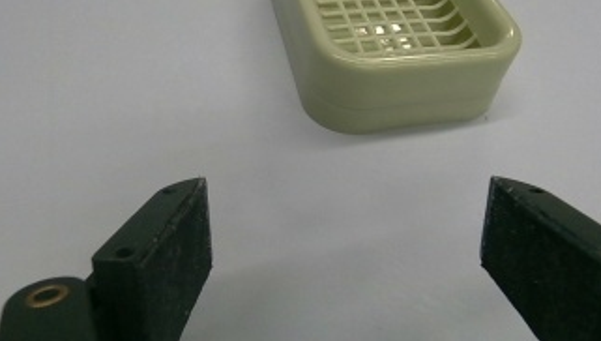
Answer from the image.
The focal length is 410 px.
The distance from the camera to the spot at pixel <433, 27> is 0.191 m.
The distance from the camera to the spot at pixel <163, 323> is 0.073 m.
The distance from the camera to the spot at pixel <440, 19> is 0.189 m.
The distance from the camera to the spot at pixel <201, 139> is 0.161 m.
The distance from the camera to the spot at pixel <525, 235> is 0.084 m.
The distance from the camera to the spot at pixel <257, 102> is 0.174 m.
